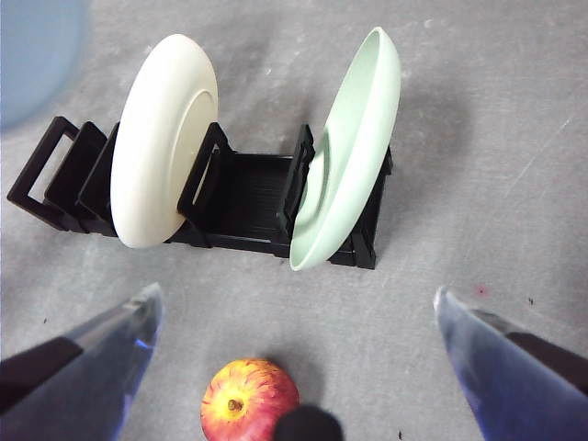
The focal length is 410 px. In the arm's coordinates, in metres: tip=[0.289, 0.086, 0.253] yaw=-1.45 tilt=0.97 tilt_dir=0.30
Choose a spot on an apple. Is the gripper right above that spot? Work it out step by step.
Apple: pixel (248, 395)
Where the gripper would land: (372, 413)
Error right in the picture ~ -0.084 m
Error up in the picture ~ 0.006 m
Picture right, in the arm's axes = (cos(yaw), sin(yaw)) = (cos(-1.45), sin(-1.45)) = (0.121, -0.993)
Picture up, in the arm's axes = (-sin(yaw), cos(yaw)) = (0.993, 0.121)
Move = error right * picture right + error up * picture up = -0.084 * (0.121, -0.993) + 0.006 * (0.993, 0.121) = (-0.004, 0.084) m
Target = tip + move = (0.289, 0.086) + (-0.004, 0.084) = (0.285, 0.170) m
Distance to move = sqrt((-0.004)**2 + 0.084**2) = 0.084 m
Lined up (within 0.02 m)? 0.084 >= 0.02, so no
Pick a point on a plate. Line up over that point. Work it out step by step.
Plate: pixel (172, 101)
Where the gripper would land: (372, 413)
Error right in the picture ~ -0.117 m
Error up in the picture ~ 0.195 m
Picture right, in the arm's axes = (cos(yaw), sin(yaw)) = (cos(-1.45), sin(-1.45)) = (0.121, -0.993)
Picture up, in the arm's axes = (-sin(yaw), cos(yaw)) = (0.993, 0.121)
Move = error right * picture right + error up * picture up = -0.117 * (0.121, -0.993) + 0.195 * (0.993, 0.121) = (0.179, 0.140) m
Target = tip + move = (0.289, 0.086) + (0.179, 0.140) = (0.468, 0.226) m
Distance to move = sqrt(0.179**2 + 0.140**2) = 0.227 m
Lined up to begin with (within 0.02 m)? 0.227 >= 0.02, so no
